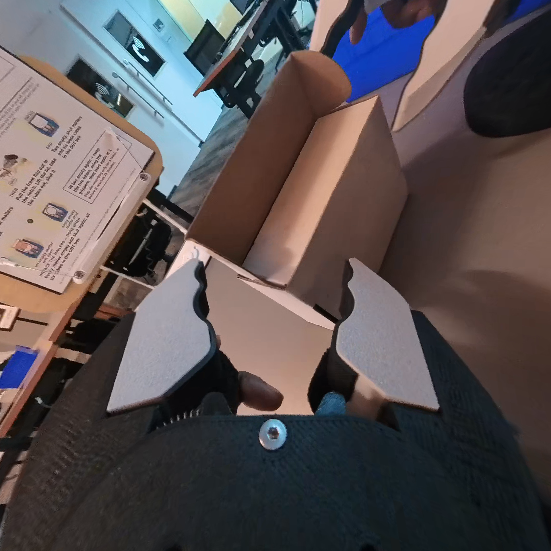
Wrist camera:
In camera coordinates, pixel (106, 176) has a depth of 15 inches.
The distance from the camera to pixel (353, 285) is 4 inches.
The real-world distance between pixel (416, 319) and pixel (258, 35) is approximately 110 inches.
Pixel (258, 35) has a depth from the camera of 77 inches.
Straight-line distance, pixel (36, 326) to pixel (106, 176): 111 inches.
Relative to the camera, pixel (36, 326) sits at a depth of 88 inches.
